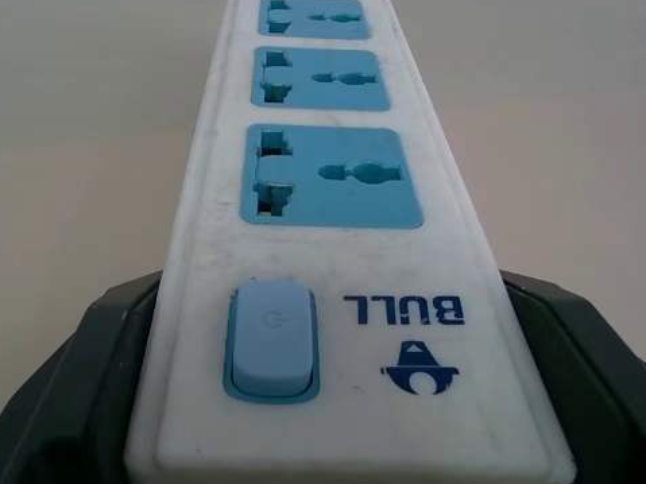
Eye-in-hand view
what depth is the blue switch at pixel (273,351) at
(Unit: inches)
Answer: 2.7
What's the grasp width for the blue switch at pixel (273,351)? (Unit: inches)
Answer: 0.5
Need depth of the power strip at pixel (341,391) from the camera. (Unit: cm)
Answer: 6.8
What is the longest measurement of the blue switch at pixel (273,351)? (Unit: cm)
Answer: 1.7
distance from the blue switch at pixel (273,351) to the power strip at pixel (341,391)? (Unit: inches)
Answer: 0.4
